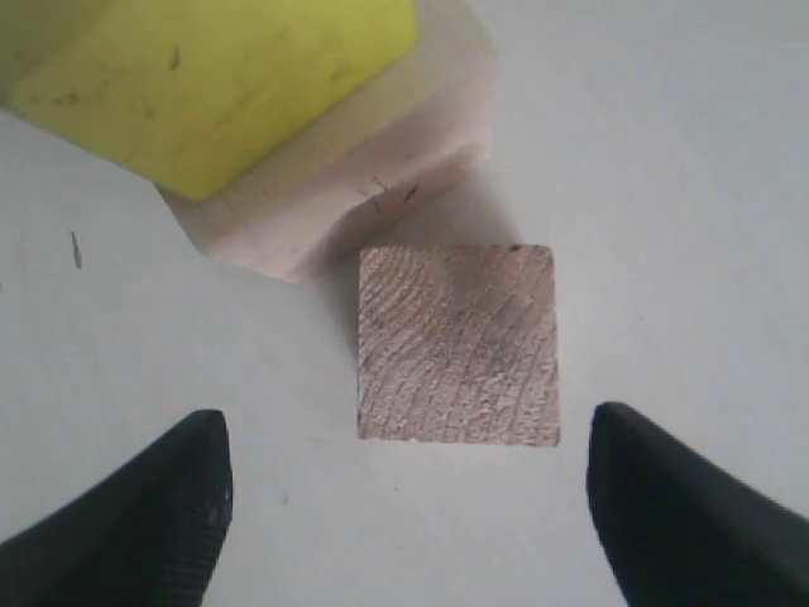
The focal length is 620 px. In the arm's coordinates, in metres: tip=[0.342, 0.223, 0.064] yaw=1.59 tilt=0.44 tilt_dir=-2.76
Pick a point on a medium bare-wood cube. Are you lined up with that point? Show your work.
Medium bare-wood cube: pixel (459, 367)
Going straight down, the gripper lands at: (427, 425)
Offset right in the image ≈ 0.007 m
Offset up in the image ≈ 0.014 m
Image right, in the arm's axes = (cos(yaw), sin(yaw)) = (cos(1.59), sin(1.59)) = (-0.019, 1.000)
Image up, in the arm's axes = (-sin(yaw), cos(yaw)) = (-1.000, -0.019)
Move = offset right × image right + offset up × image up = 0.007 × (-0.019, 1.000) + 0.014 × (-1.000, -0.019) = (-0.014, 0.007) m
New position = tip + move = (0.342, 0.223) + (-0.014, 0.007) = (0.328, 0.230) m
Length of the move = √((-0.014)² + 0.007²) = 0.016 m
Lined up (within 0.02 m)? 0.016 < 0.02, so yes
